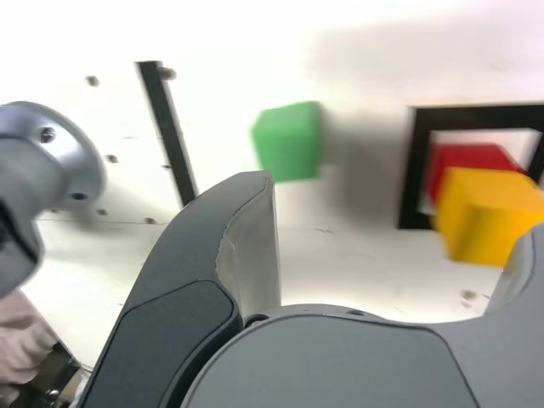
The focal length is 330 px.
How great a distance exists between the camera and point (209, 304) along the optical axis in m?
0.069

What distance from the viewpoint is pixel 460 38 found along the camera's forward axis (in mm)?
193

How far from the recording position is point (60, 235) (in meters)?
0.363

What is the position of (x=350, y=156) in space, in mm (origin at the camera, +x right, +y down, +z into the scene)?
(61, -36, 248)

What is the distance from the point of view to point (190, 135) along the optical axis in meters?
0.262

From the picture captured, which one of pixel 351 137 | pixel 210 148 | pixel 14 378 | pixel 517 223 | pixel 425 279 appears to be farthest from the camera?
pixel 14 378

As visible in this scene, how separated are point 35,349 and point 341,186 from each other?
1.225m

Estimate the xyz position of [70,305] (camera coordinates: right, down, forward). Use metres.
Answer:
(-0.271, 0.138, 0.449)

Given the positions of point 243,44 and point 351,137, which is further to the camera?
point 351,137

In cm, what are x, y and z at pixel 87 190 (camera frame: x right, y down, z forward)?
(-16.4, -1.2, 29.8)

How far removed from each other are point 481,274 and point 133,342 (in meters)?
0.316

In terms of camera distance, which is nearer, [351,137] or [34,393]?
[351,137]

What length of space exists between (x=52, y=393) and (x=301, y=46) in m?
1.319

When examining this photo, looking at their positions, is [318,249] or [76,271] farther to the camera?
[76,271]

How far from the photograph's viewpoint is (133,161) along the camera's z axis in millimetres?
287

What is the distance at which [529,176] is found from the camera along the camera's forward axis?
0.764 ft

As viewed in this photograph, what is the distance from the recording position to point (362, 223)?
282 mm

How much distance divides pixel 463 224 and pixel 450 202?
0.024 meters

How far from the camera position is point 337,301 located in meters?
0.346

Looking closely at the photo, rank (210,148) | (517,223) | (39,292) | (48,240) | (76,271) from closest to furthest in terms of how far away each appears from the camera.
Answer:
(517,223) → (210,148) → (48,240) → (76,271) → (39,292)

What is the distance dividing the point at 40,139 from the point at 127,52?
0.106 meters

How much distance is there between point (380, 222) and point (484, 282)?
116mm

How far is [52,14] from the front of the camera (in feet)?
0.743
